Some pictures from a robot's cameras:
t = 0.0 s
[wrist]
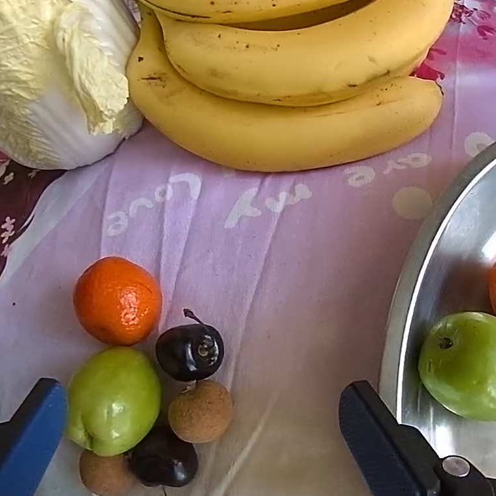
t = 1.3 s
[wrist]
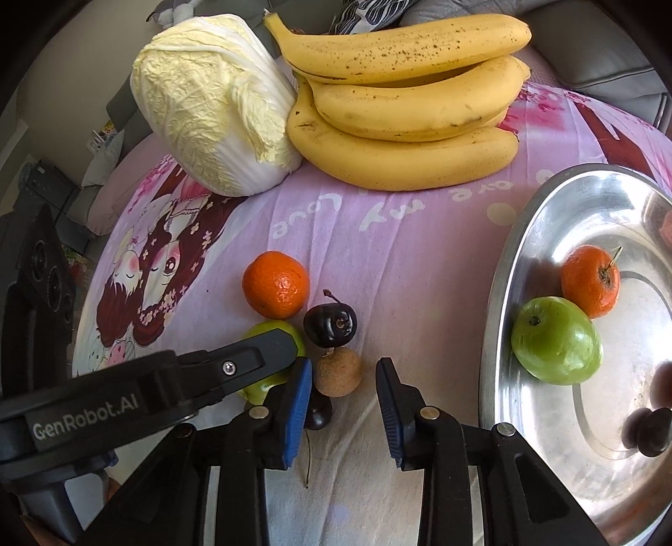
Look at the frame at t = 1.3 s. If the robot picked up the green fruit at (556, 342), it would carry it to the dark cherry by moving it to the left in the frame.
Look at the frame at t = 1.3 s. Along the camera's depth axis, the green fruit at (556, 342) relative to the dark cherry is closer.
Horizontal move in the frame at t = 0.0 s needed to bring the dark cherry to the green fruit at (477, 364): right.
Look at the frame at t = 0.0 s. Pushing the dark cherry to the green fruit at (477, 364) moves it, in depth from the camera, closer
